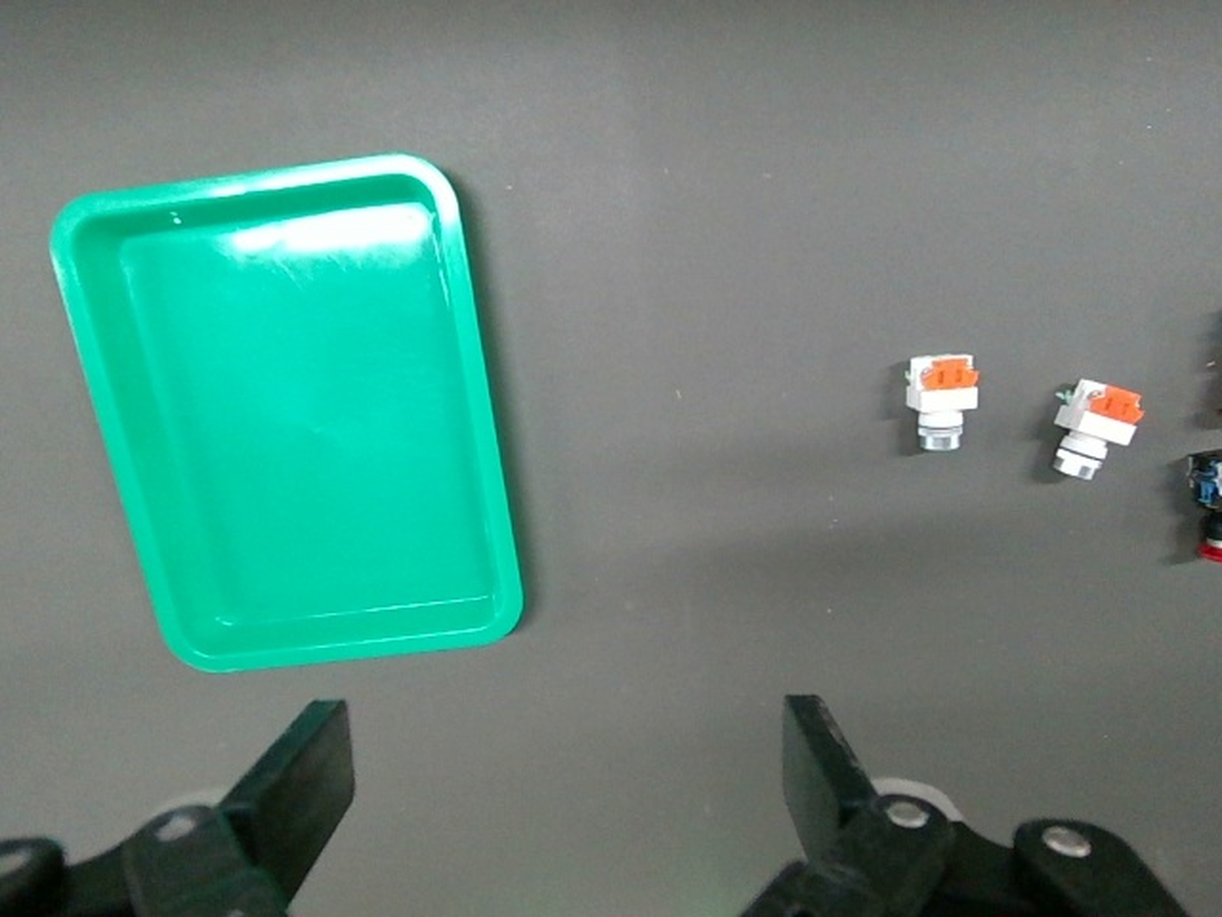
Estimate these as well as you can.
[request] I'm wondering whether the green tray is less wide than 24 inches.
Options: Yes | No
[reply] Yes
